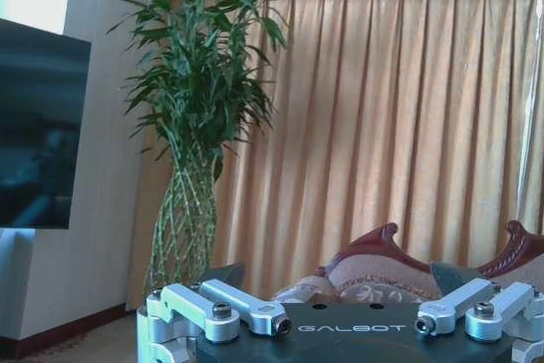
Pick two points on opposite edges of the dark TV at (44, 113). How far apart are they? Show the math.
Actual span ≈ 92.5 cm
Opposite edges: (44, 32), (44, 227)
Span in pixels = 227 − 32 = 195 px
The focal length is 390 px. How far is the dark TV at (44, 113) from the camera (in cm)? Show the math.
Depth = focal length × actual span / span in pixels = 390 × 92.5 / 195 = 185.0 cm
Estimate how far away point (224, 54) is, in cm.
204.9
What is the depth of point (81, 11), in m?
2.165
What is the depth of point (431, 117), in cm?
239.7
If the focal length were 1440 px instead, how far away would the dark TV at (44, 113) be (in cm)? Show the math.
Depth = focal length × actual span / span in pixels = 1440 × 92.5 / 195 = 683.1 cm
